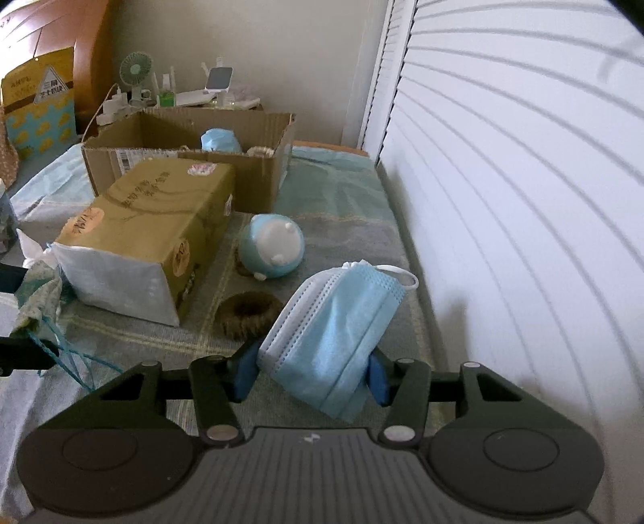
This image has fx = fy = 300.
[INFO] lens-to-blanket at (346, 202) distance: 315 millimeters
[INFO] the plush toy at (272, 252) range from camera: 197 millimeters
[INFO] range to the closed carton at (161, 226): 165 millimeters
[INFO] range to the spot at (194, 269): 196 millimeters
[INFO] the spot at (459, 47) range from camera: 194 millimeters
